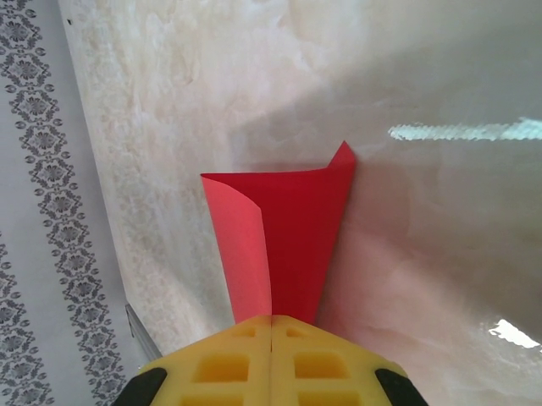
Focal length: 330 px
**What's the camera depth reading for the table seen at x=423, y=85?
1) 3.5 inches 2) 2.2 inches 3) 1.4 inches**
1

**What's the camera depth reading for the paper plane seen at x=289, y=245?
1) 3.9 inches 2) 8.3 inches**
1

**What's the camera depth reading for pixel x=334, y=106?
1) 4.5 inches 2) 2.4 inches**
1

**What's the camera depth reading for pixel x=226, y=137?
1) 7.1 inches 2) 3.3 inches**
1

